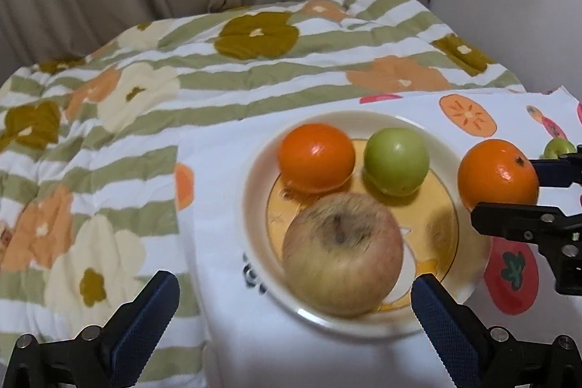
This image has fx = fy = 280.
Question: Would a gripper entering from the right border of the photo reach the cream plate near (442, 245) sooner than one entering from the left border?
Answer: Yes.

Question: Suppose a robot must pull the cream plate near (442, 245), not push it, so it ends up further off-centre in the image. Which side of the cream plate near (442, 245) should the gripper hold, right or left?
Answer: Right.

